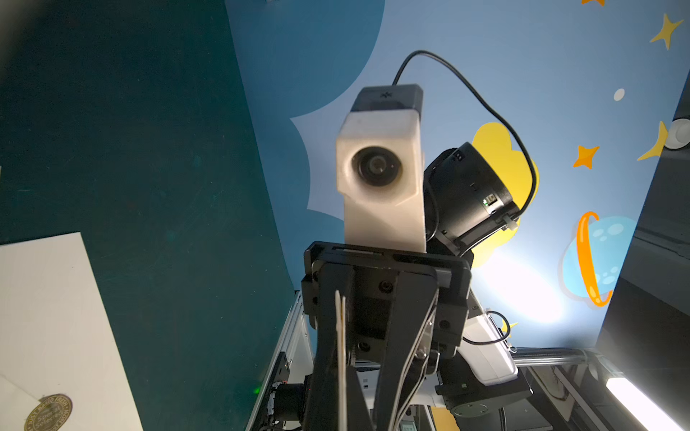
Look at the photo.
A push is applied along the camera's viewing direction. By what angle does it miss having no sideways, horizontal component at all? 85 deg
